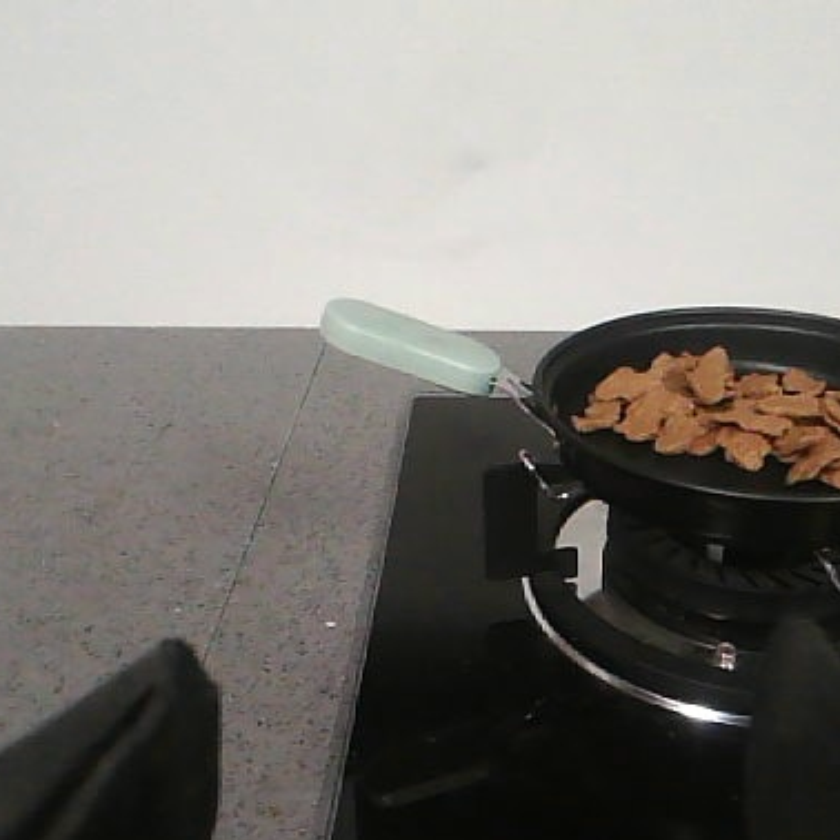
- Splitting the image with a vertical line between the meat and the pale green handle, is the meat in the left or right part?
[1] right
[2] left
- [1] right
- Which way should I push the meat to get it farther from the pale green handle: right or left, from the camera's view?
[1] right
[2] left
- [1] right
